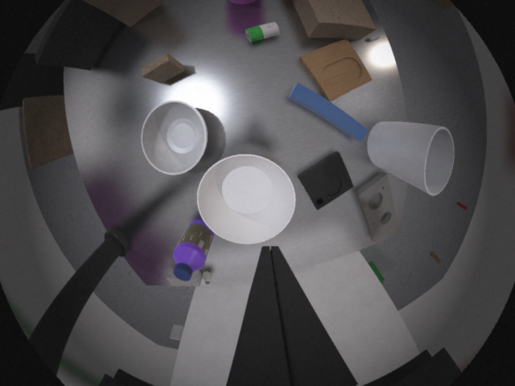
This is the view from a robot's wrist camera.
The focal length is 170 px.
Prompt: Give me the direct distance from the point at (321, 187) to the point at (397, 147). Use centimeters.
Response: 15.4

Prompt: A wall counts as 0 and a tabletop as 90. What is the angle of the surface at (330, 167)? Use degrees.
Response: 90

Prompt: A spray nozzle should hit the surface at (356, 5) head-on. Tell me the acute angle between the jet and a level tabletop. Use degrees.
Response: 90

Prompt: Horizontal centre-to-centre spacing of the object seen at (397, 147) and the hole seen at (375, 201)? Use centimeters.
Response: 12.1

